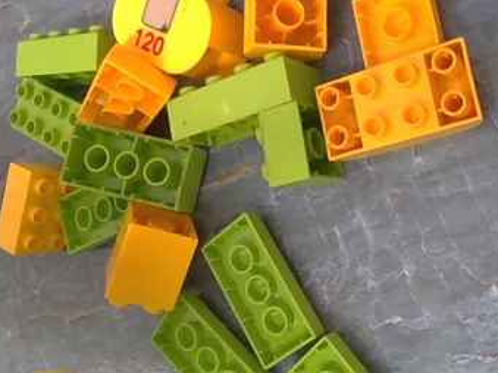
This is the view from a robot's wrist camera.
> If this photo were flipped upside down, would the large orange lego seen at <157, 241> appear above the green lego seen at <200, 347>?
No.
> If the large orange lego seen at <157, 241> were pushed directly away from the centre of the photo, which way would it move in the image, left or right?
Left.
